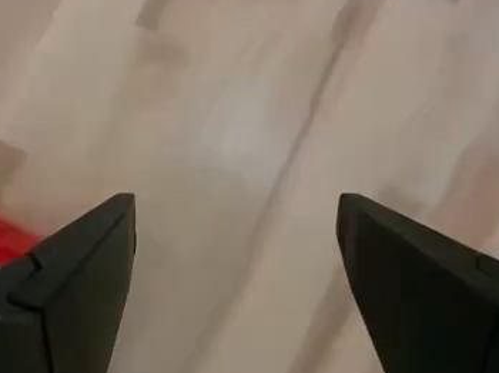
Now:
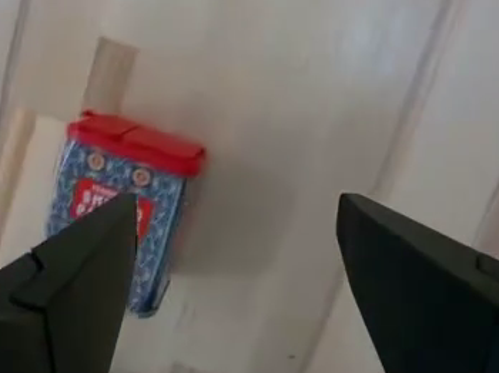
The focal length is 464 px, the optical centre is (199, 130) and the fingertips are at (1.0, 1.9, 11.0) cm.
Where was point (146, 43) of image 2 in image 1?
[34, 146]
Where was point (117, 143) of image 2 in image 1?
out of view
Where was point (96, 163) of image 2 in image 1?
out of view
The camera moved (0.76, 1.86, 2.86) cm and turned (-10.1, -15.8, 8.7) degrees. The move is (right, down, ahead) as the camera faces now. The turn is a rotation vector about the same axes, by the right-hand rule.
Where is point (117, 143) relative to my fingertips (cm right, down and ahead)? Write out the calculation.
Same point in image 1: out of view, so can't triangulate
Estimated depth ≈ 21.0 cm
Right of the camera = (x - centre x) × depth / focal length = (117 - 199) × 21.0 / 464 = -3.7 cm
Down from the camera = (y - centre y) × depth / focal length = (143 - 130) × 21.0 / 464 = 0.6 cm
From the fingertips = (right, down, depth) - fingertips = (-3.7, 0.6, 21.0) - (1.0, 1.9, 11.0) = (-4.7, -1.3, 10.0) cm
Between the fingers? no
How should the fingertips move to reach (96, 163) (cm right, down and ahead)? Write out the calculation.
Same point in image 1: out of view, so can't triangulate
Estimated depth ≈ 21.2 cm
Right of the camera = (x - centre x) × depth / focal length = (96 - 199) × 21.2 / 464 = -4.7 cm
Down from the camera = (y - centre y) × depth / focal length = (163 - 130) × 21.2 / 464 = 1.5 cm
From the fingertips = (right, down, depth) - fingertips = (-4.7, 1.5, 21.2) - (1.0, 1.9, 11.0) = (-5.7, -0.4, 10.2) cm
Between the fingers? no
